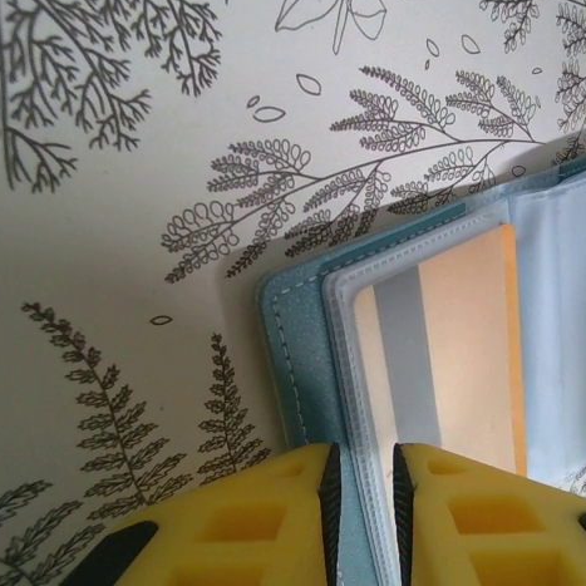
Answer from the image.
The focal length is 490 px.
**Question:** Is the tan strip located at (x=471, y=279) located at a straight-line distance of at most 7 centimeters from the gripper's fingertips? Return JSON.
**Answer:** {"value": true}

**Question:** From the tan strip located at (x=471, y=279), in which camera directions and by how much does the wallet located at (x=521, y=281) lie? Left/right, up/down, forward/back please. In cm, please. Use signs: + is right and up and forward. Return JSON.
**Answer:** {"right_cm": 1.8, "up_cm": 0.0, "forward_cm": 1.9}

